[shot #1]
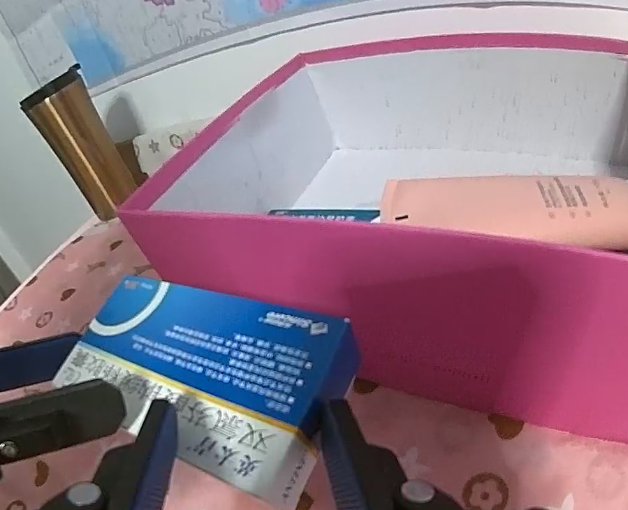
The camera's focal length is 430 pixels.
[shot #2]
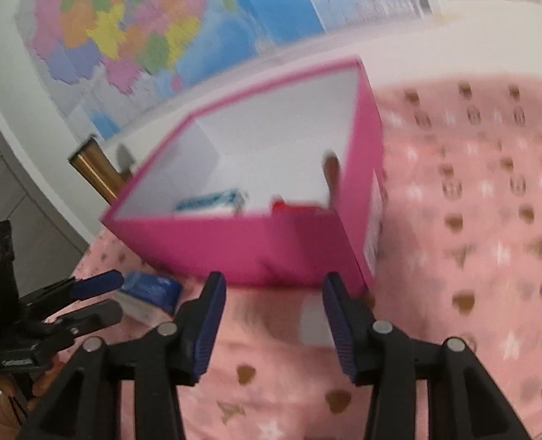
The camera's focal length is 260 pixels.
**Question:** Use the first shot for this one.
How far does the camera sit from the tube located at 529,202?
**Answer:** The estimated depth of the tube located at 529,202 from the camera is 7.8 inches.

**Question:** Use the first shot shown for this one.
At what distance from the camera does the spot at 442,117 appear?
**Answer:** The spot at 442,117 lies at roughly 13.8 inches from the camera.

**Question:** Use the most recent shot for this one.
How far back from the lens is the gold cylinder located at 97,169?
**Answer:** Looking through the camera, the gold cylinder located at 97,169 is about 19.0 inches away.

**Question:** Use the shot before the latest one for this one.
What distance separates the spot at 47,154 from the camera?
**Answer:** As far as I can tell, the spot at 47,154 is 29.5 inches from the camera.

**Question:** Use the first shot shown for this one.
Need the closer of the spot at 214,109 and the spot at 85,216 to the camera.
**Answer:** Of the two, the spot at 214,109 and the spot at 85,216, the one nearest the camera is the spot at 214,109.

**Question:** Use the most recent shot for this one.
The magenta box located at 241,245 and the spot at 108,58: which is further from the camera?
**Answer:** From the camera's viewpoint, the farther of the magenta box located at 241,245 and the spot at 108,58 is the spot at 108,58.

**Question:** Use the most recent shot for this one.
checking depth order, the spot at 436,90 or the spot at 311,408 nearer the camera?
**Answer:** Comparing the spot at 436,90 and the spot at 311,408, the smaller distance from the camera belongs to the spot at 311,408.

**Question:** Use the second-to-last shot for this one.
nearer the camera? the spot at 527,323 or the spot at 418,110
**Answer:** Between the spot at 527,323 and the spot at 418,110, the one closer to the camera is the spot at 527,323.

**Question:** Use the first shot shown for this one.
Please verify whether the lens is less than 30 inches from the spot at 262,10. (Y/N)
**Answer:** Y

